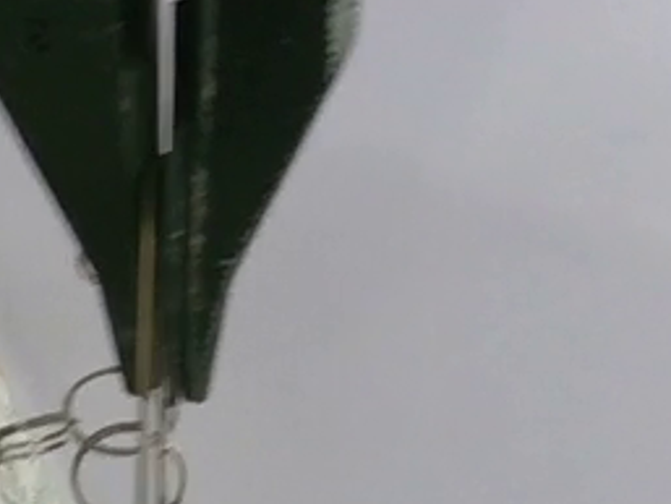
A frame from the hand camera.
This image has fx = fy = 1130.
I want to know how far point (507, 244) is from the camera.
About 73.7 cm.

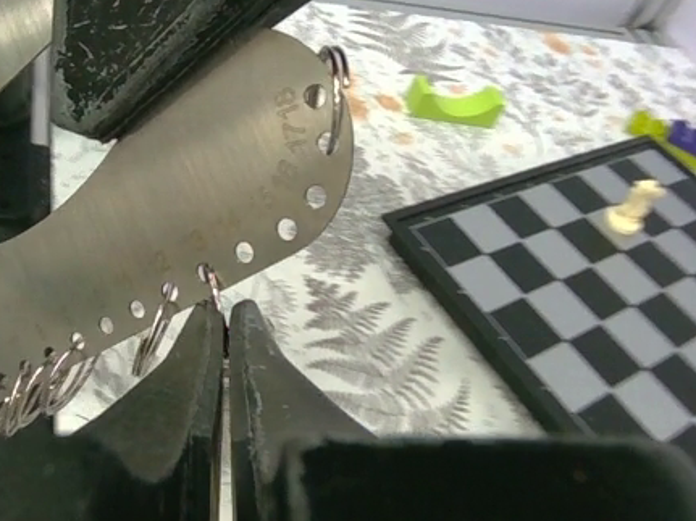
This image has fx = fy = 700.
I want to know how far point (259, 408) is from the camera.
About 8.7 cm.

